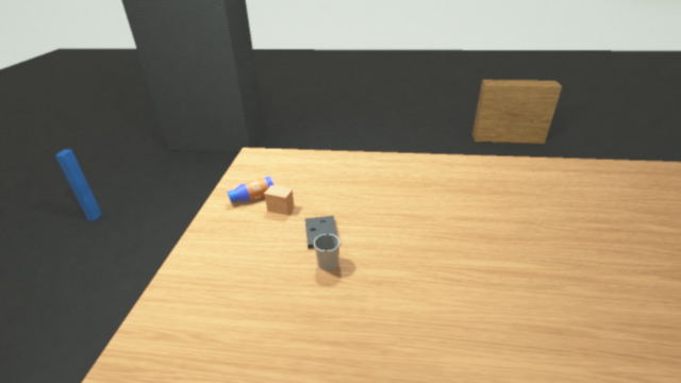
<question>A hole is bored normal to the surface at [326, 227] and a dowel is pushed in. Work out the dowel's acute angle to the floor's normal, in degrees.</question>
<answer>2°</answer>
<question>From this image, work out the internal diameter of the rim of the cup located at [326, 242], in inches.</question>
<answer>1.9 in</answer>
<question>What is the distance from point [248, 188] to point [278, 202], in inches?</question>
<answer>3.7 in</answer>
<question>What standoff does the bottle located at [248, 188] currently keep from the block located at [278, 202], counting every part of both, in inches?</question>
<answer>1.0 in</answer>
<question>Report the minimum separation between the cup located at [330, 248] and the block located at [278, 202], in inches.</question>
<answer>6.4 in</answer>
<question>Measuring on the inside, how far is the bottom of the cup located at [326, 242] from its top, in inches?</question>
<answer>2.1 in</answer>
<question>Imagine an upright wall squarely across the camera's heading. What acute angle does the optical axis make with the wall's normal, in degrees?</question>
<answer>34°</answer>
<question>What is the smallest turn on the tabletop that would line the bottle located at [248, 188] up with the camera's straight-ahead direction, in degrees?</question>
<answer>62°</answer>
